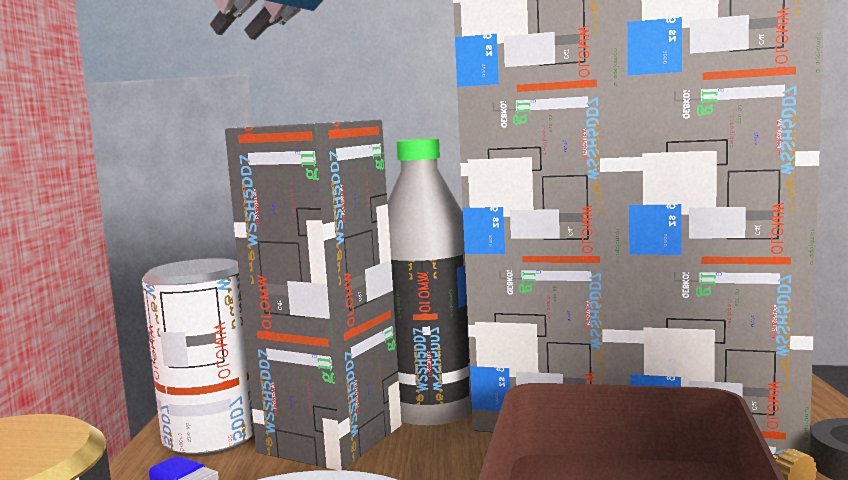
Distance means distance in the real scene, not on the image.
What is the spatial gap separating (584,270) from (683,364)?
0.271 ft

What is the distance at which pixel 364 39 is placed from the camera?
3083 mm

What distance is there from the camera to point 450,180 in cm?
309.9

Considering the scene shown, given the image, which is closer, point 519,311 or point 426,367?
point 519,311

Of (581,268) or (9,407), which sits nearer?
(581,268)

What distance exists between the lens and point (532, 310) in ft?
1.57

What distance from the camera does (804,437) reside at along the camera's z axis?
441 mm

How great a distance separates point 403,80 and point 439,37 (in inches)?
8.96

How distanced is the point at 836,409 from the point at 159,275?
46.3 centimetres

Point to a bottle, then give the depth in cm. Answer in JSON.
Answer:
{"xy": [429, 290], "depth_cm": 50.3}

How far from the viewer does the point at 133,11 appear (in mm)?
3311

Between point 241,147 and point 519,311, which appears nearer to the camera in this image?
point 241,147

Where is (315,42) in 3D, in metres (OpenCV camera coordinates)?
(-0.458, -0.834, 3.135)

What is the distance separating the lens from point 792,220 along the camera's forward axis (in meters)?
0.42

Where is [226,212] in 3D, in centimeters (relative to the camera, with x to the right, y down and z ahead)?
(-42.9, -6.0, 161.3)

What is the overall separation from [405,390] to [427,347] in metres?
0.04

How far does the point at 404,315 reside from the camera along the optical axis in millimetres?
510

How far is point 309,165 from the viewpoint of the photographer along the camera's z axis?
42.9 centimetres
